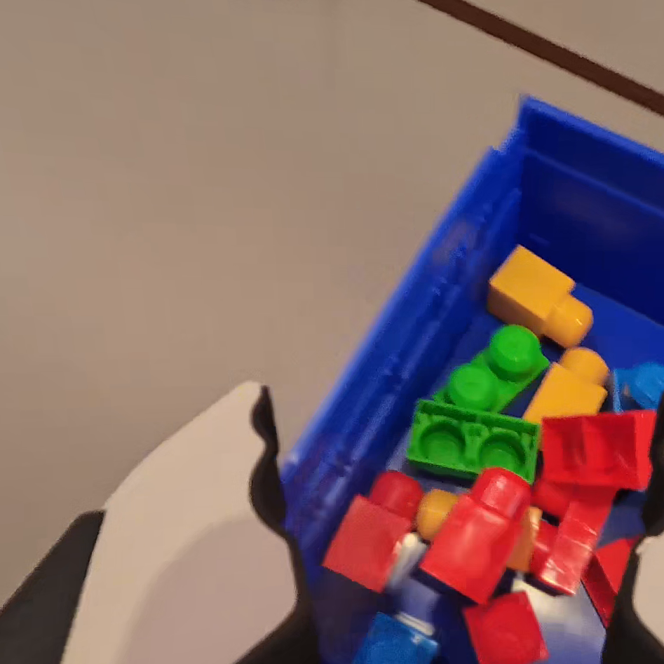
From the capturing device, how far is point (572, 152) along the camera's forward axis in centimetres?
27.6

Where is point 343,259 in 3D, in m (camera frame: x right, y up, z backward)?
(0.012, 0.043, -0.374)

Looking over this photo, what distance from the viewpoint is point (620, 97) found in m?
0.399

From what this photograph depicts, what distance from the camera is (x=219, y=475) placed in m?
0.098

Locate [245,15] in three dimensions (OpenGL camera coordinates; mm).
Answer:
(-51, 220, -473)

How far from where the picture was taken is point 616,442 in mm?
224

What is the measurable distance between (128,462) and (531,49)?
389 mm

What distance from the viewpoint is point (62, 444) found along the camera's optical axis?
1.138 ft

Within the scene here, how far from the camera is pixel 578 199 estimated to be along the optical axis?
293mm

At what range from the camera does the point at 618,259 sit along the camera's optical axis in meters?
0.303

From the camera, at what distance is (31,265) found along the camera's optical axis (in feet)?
1.319

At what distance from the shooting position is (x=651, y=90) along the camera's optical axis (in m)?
0.398

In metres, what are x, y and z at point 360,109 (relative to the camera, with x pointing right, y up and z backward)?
(0.026, 0.149, -0.423)
